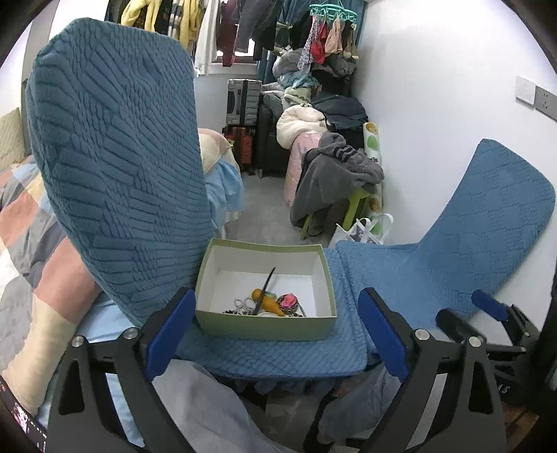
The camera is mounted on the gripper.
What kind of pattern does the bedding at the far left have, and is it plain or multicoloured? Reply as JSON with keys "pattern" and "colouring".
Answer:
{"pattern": "striped", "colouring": "multicoloured"}
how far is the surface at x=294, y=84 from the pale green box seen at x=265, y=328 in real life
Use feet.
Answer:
5.4
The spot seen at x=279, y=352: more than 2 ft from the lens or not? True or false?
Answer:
false
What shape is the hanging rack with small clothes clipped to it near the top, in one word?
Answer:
Round
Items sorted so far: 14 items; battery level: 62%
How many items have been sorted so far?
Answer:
14 items
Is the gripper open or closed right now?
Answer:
The gripper is open, with its black fingers spread apart.
